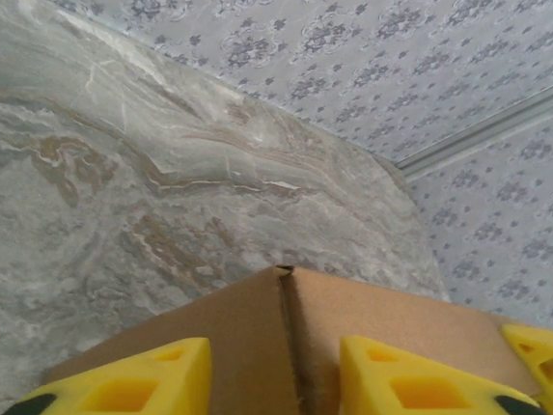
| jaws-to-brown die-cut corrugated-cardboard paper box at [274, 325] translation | right by 0.1 cm, up by 0.2 cm, forward by 0.9 cm |
